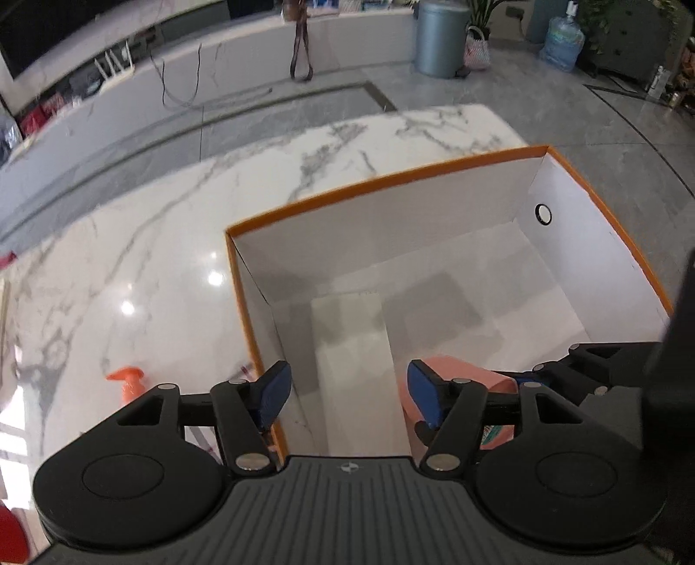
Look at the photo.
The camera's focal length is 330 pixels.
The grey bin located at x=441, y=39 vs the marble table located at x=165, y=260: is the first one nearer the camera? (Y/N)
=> N
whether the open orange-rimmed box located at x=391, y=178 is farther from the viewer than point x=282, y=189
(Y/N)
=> N
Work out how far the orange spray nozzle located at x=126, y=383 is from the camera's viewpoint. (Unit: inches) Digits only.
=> 9
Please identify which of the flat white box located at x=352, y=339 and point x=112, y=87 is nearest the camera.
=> flat white box located at x=352, y=339
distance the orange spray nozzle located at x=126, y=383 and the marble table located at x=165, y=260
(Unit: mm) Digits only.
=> 150
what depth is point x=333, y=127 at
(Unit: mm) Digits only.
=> 429
